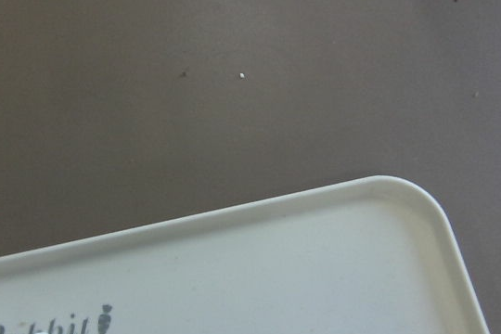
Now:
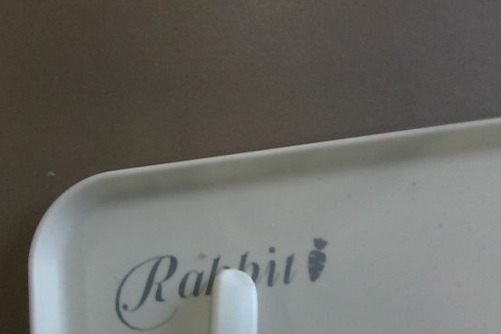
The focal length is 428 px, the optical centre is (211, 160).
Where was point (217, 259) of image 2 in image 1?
[33, 325]
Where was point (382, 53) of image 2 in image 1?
[161, 156]
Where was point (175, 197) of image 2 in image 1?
[4, 280]
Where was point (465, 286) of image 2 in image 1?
[210, 333]
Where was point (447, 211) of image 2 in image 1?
[200, 277]
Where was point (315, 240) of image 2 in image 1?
[104, 306]
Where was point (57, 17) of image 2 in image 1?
out of view
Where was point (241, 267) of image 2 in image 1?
[50, 330]
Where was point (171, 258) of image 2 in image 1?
[0, 327]
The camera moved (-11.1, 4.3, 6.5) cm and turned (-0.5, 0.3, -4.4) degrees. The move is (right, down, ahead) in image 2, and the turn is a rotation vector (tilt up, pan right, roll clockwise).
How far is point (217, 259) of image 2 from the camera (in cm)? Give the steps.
Same point in image 1: (33, 325)
Lens distortion: small
With the camera's turn undone = (33, 325) rotated by (0.5, -0.3, 4.4) degrees = (19, 307)
Disparity in x = 19 - 217 = -198 px
Pixels from centre = 19 - 211 = -192 px
Depth = (focal length * move right - pixels from centre * move ahead) / disparity = (428 * (-11.1) - (-192) * 6.5) / (-198) = (-4750.8 - (-1248)) / (-198) = -3502.8 / (-198) = 17.7 cm
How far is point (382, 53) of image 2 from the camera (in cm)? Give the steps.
Same point in image 1: (161, 156)
Lens distortion: small
With the camera's turn undone = (161, 156) rotated by (0.5, -0.3, 4.4) degrees = (159, 148)
Disparity in x = 159 - 382 = -223 px
Pixels from centre = 159 - 211 = -52 px
Depth = (focal length * move right - pixels from centre * move ahead) / disparity = (428 * (-11.1) - (-52) * 6.5) / (-223) = (-4750.8 - (-338)) / (-223) = -4412.8 / (-223) = 19.8 cm
